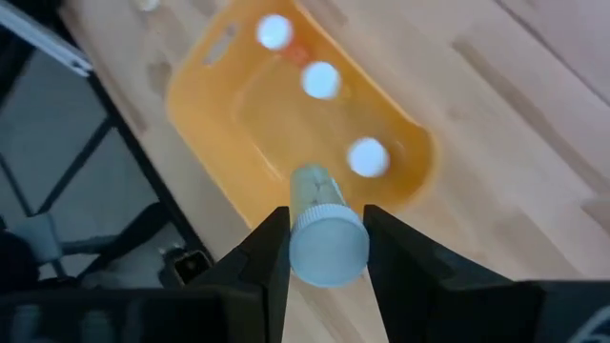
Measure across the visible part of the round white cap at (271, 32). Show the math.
Real size ≈ 2.8 cm
Edges: (256, 32), (292, 32)
Size in the image = 292 - 256 = 36 px
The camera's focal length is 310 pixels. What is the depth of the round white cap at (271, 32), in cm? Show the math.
Depth = focal length × real size / size in the image = 310 × 2.8 / 36 = 24.1 cm
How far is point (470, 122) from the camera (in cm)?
24.9
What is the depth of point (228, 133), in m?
0.30
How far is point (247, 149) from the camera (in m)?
0.31
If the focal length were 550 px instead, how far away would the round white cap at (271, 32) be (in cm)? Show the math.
Depth = focal length × real size / size in the image = 550 × 2.8 / 36 = 42.8 cm
